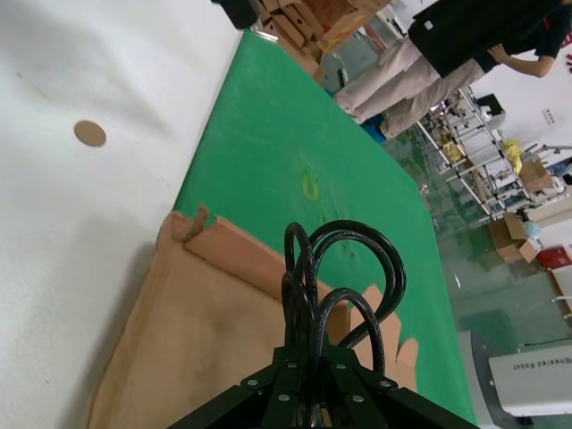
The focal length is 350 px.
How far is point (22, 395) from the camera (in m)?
0.200
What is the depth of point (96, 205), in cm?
27.8
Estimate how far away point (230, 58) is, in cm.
51.8
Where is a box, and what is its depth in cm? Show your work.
Pixel: (513, 246)
Edges: (497, 220), (524, 258)
Apparent size = sqrt((524 - 497)**2 + (258 - 220)**2) = 47 px
Actual size ~ 60.1 cm
Depth = focal length * actual size / apparent size = 350 * 60.1 / 47 = 447.6 cm
